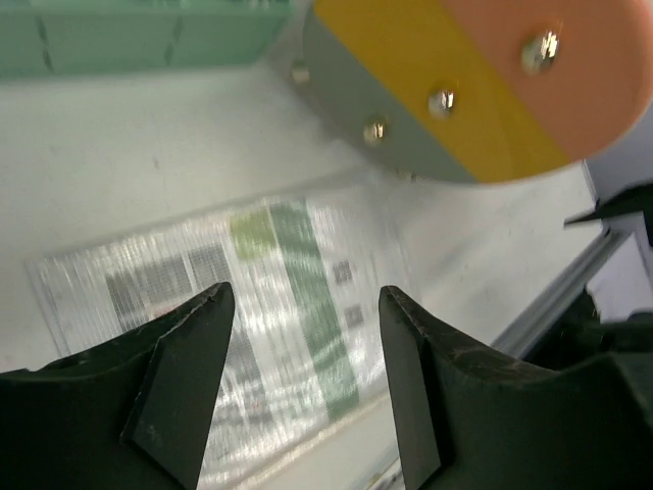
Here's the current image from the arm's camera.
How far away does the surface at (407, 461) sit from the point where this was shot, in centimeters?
10.4 cm.
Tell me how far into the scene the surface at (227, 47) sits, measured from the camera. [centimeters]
32.1 cm.
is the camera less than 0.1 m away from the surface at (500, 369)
Yep.
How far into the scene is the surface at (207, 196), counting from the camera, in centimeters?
33.5 cm.
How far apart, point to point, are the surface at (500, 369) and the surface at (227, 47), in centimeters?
32.7 cm.
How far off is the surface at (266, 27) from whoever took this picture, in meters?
0.309 m.
